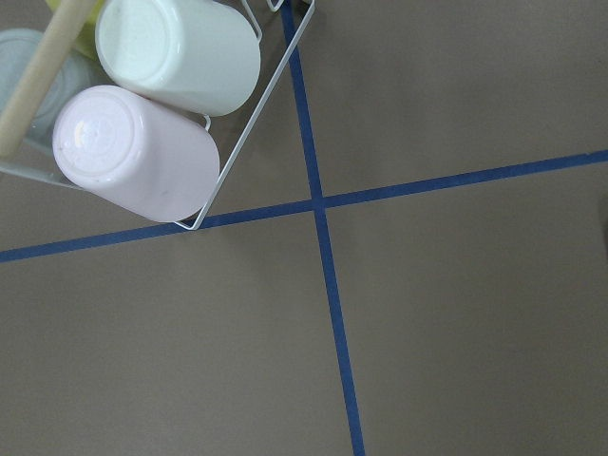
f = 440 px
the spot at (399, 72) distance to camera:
38.8 centimetres.
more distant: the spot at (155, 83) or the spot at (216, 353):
The spot at (216, 353).
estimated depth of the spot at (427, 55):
38.6 centimetres.
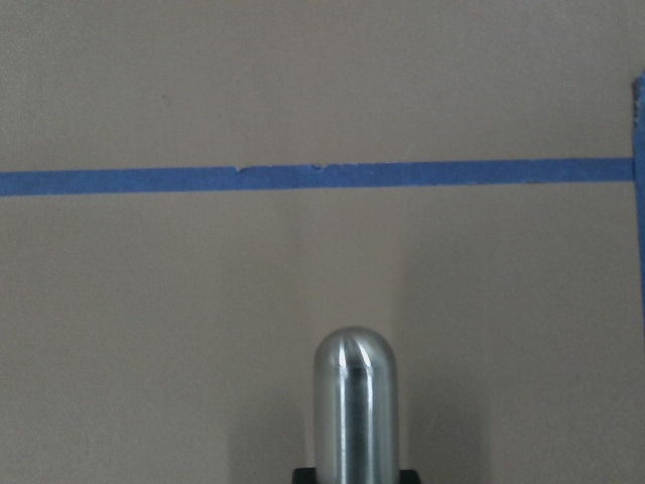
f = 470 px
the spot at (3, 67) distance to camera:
19.2 centimetres.
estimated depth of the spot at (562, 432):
18.8 centimetres.
